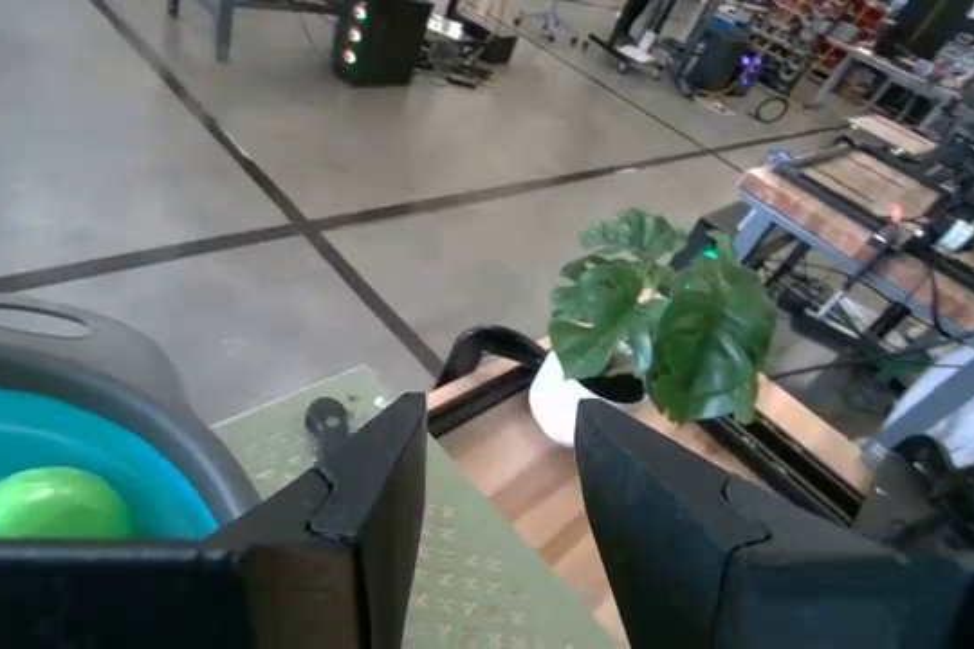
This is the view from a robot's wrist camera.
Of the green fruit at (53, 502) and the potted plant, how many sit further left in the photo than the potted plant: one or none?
one
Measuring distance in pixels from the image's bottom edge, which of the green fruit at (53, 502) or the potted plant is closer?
the green fruit
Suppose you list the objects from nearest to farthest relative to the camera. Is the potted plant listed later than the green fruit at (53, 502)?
yes
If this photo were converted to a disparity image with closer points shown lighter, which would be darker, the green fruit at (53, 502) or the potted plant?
the potted plant
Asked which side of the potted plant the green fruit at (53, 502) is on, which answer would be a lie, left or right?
right
